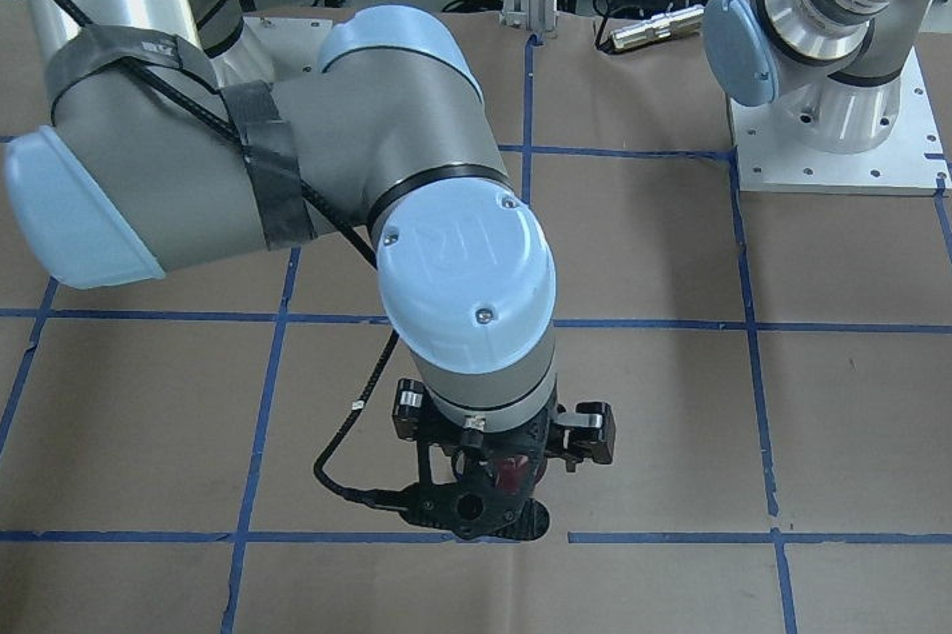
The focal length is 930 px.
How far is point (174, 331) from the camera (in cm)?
94.5
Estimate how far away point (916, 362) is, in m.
0.973
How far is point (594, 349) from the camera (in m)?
0.956
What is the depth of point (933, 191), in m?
1.088
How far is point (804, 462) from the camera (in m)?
0.905
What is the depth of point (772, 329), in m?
0.984
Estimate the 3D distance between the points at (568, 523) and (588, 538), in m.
0.024
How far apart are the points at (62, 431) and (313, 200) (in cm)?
59.5
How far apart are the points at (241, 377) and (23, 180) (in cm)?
52.9
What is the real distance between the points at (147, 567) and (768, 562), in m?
0.557
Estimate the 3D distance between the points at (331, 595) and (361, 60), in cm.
51.4
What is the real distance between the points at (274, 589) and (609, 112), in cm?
67.0
